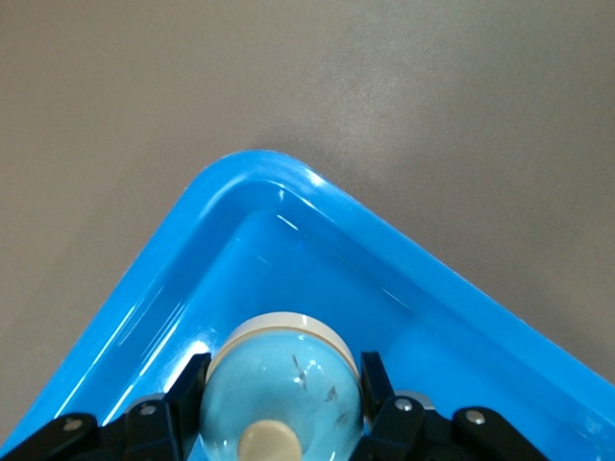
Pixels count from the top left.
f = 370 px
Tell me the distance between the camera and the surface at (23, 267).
19.6 cm
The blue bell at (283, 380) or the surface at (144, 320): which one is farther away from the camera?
the surface at (144, 320)
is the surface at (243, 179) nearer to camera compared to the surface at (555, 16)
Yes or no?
yes
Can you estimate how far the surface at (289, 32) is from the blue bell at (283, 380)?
17.0 cm
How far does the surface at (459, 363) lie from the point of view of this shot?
18.8 cm
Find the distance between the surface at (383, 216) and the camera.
19.3 cm
